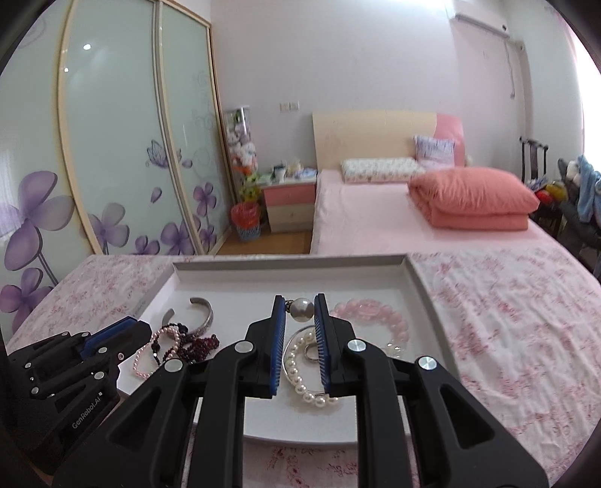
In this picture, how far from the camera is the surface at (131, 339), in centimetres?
11.9

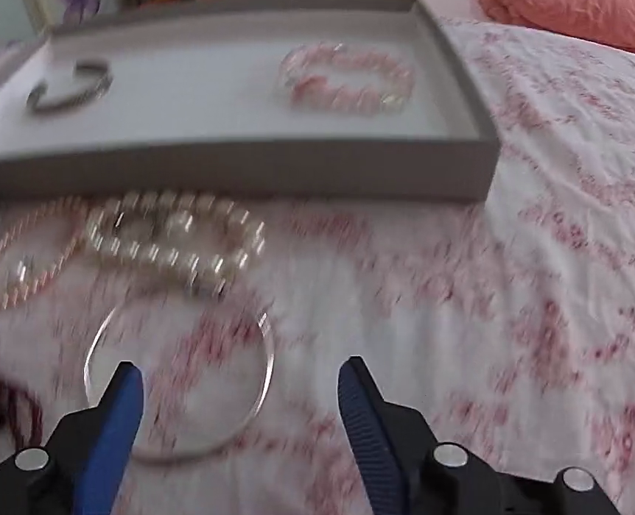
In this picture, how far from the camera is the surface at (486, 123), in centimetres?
19.3

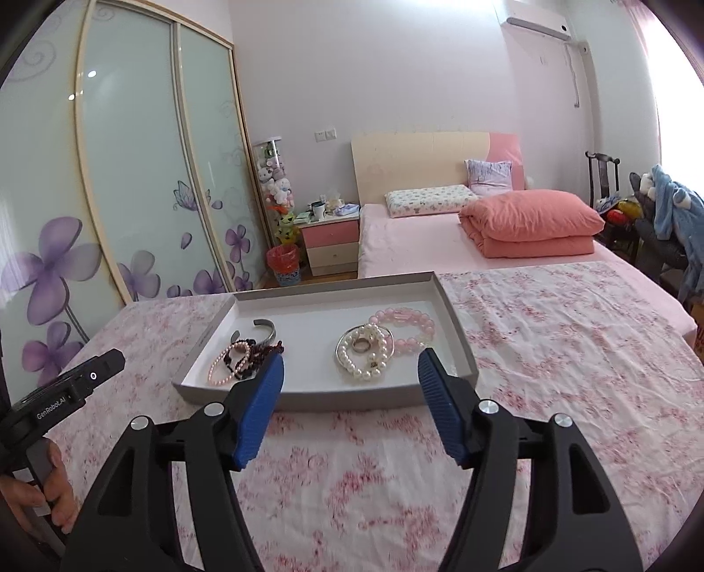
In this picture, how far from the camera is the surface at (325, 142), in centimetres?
202.0

